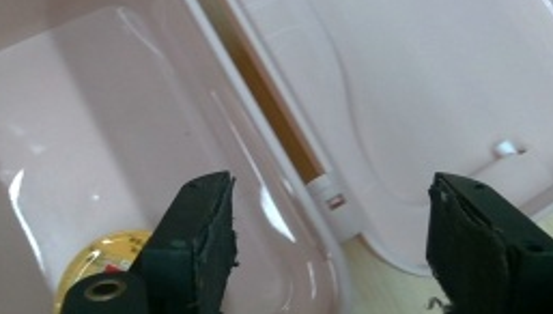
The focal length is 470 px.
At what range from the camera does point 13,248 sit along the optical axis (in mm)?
245

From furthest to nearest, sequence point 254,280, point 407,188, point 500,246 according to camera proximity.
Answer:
point 254,280, point 407,188, point 500,246

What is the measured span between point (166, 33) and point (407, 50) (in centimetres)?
14.5

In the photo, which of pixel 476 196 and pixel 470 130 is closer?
pixel 476 196

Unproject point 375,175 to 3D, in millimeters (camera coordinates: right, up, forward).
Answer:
(34, -6, 162)

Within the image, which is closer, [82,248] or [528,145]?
[528,145]

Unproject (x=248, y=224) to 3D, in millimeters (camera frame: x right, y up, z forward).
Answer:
(-15, -37, 255)

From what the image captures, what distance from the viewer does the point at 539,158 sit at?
0.177 meters

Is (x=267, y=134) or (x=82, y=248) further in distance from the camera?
(x=82, y=248)

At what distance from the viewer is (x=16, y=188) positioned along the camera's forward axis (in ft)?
0.831

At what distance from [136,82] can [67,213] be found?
0.270 feet

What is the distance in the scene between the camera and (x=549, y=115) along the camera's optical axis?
0.191 m

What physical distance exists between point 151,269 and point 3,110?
9.32 inches

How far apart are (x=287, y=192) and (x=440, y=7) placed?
0.381 feet

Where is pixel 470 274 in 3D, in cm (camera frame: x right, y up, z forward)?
(3.4, -2.0, 8.0)

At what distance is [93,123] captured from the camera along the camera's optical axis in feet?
0.871

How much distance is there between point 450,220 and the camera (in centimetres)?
8.8

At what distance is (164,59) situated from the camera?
0.908ft

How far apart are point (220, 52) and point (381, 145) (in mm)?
67

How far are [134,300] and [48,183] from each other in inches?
8.51

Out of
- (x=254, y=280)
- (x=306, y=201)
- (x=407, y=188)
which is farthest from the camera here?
(x=254, y=280)

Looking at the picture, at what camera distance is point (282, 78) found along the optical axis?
0.505 ft

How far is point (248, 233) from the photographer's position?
0.254 metres
